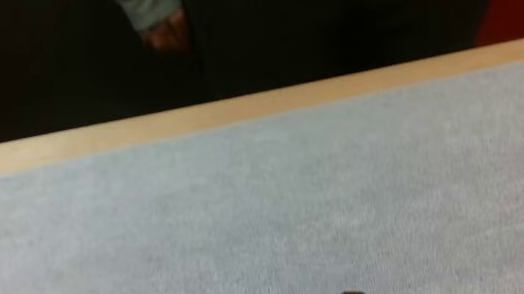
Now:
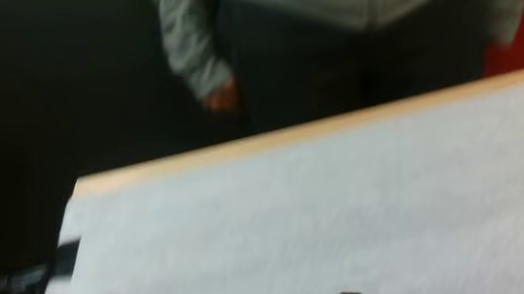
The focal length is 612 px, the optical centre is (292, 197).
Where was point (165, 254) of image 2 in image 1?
[96, 286]
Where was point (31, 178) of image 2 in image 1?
out of view
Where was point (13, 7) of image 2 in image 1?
out of view
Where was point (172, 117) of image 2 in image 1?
[104, 47]
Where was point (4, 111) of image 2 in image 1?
out of view
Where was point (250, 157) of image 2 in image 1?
[206, 135]
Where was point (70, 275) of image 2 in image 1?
out of view
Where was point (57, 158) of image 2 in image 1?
out of view
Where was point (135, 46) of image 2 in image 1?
out of view
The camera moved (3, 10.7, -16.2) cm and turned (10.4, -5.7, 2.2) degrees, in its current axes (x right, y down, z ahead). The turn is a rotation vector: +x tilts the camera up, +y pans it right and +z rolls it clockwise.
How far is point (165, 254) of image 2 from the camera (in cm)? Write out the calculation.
Same point in image 1: (96, 286)
Lens distortion: small
Without the rotation = (96, 286) rotated by (-10.4, 5.7, -2.2) degrees = (160, 406)
Parallax in y = 406 - 254 = 152 px
Pixels from centre = 406 - 197 = 209 px
Depth = (focal length * move down - pixels from centre * move ahead) / parallax = (612 * 10.7 - 209 * (-16.2)) / 152 = (6548.4 - (-3385.8)) / 152 = 9934.2 / 152 = 65.4 cm
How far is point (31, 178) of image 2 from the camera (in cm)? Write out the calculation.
Same point in image 1: out of view, so can't triangulate
Depth ~ 123.7 cm
